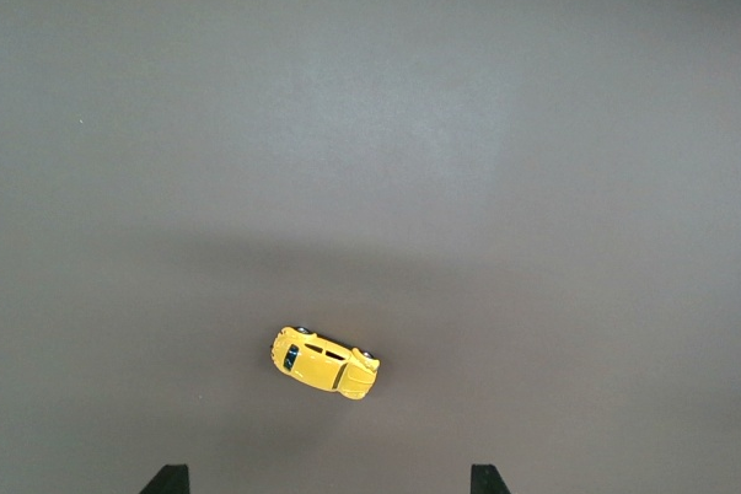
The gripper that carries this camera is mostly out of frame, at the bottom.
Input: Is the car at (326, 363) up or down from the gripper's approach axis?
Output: Down.
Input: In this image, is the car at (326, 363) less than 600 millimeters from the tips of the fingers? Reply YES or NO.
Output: YES.
